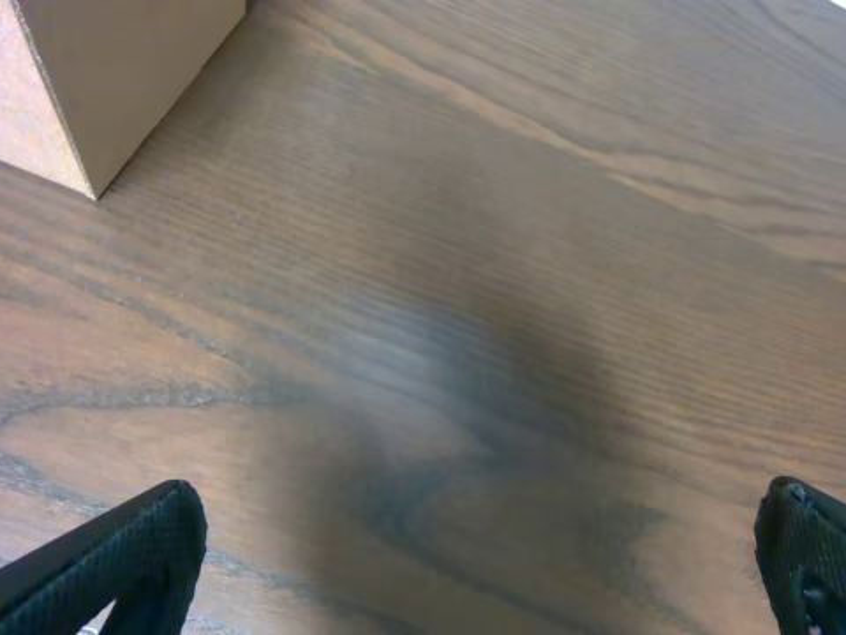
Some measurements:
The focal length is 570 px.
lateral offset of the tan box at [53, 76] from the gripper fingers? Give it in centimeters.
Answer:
left 13.4 cm
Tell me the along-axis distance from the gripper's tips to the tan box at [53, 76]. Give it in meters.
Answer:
0.121 m
